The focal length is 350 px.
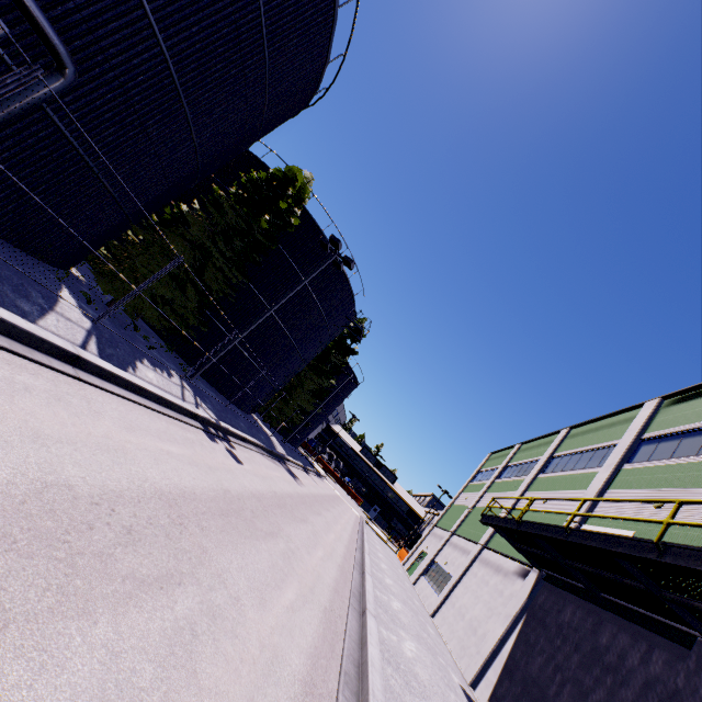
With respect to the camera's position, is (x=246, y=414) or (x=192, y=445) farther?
(x=246, y=414)

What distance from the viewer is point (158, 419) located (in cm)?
838

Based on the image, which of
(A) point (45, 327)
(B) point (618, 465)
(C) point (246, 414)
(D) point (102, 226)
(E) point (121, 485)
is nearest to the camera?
(E) point (121, 485)

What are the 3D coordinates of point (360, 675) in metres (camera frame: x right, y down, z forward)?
(0.16, 5.55, 6.01)

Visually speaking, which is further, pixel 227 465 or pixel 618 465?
pixel 618 465

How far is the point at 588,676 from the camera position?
372 inches

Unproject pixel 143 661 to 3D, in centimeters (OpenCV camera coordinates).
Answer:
(-171, 256, 288)

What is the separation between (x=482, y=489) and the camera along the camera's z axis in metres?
30.9

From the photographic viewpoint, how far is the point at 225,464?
33.4 ft

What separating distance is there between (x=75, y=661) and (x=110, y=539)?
1435 mm

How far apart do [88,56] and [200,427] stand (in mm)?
9524

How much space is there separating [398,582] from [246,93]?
26.2 metres

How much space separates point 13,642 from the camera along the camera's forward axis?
7.34 feet

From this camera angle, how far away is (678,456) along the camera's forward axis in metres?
12.9

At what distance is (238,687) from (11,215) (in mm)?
11399

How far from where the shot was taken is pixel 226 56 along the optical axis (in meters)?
9.98

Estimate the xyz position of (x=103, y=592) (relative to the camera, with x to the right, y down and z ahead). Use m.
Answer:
(-2.19, 2.14, 3.11)

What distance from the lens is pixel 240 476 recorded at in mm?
10555

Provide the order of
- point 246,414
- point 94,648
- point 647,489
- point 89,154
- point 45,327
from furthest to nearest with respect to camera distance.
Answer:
1. point 246,414
2. point 647,489
3. point 89,154
4. point 45,327
5. point 94,648

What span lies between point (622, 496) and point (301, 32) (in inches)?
804

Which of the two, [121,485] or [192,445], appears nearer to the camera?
[121,485]

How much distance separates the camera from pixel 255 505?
9.36 m

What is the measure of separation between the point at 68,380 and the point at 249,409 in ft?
71.4
